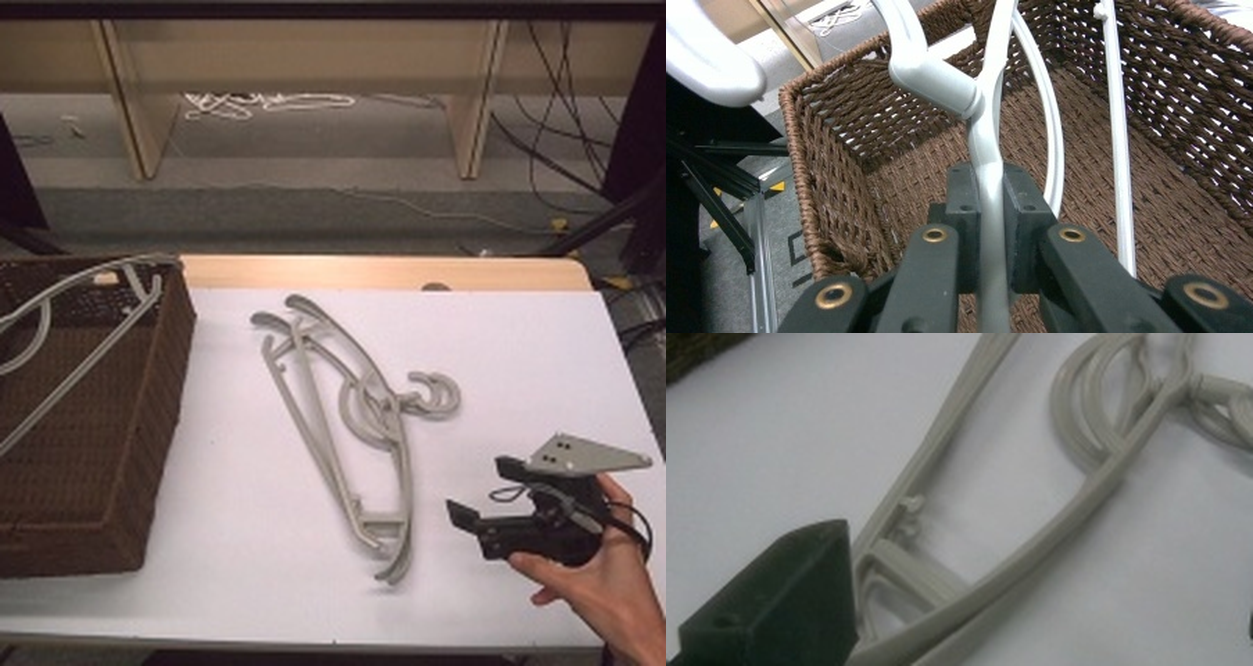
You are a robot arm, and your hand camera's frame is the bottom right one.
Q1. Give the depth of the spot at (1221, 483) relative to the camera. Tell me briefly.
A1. Roughly 23.9 cm from the viewpoint.

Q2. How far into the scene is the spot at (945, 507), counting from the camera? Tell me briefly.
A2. Maybe 26.2 cm.

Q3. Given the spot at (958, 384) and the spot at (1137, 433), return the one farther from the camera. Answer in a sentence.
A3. It's the spot at (958, 384).

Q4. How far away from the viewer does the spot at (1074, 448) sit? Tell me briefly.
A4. 26.7 cm or so.

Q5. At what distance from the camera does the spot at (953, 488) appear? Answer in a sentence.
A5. I'd estimate 26.9 cm.

